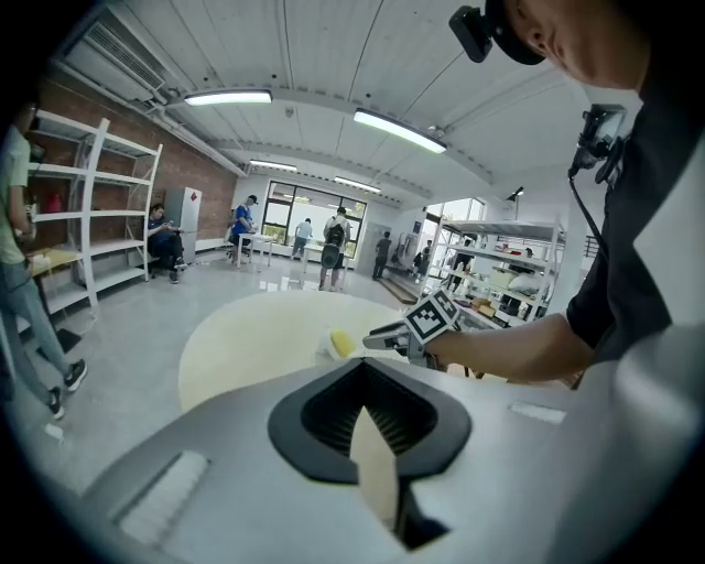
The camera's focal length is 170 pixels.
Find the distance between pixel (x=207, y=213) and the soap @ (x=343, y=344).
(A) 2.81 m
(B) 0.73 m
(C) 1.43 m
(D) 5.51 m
D
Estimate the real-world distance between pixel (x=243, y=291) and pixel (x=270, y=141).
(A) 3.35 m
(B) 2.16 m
A
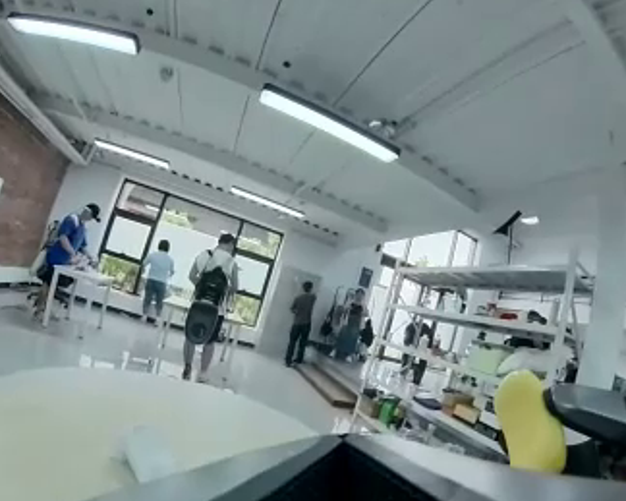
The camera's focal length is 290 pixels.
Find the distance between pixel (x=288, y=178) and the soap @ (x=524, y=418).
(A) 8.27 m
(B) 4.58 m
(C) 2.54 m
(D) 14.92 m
B
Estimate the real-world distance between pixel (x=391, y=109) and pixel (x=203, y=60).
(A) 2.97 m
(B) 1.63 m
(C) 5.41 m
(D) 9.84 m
B
